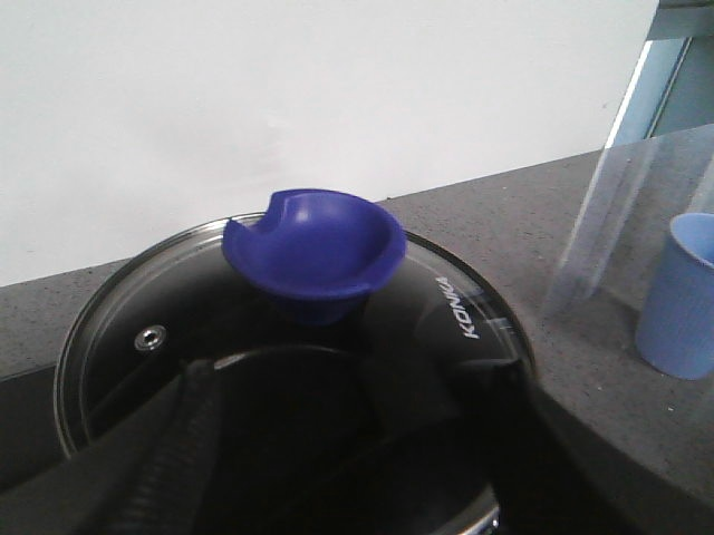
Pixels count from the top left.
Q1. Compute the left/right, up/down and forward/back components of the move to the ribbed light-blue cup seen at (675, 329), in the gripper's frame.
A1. Right 22.6 centimetres / down 12.0 centimetres / forward 24.3 centimetres

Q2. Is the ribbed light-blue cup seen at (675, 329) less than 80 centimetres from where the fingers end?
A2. Yep

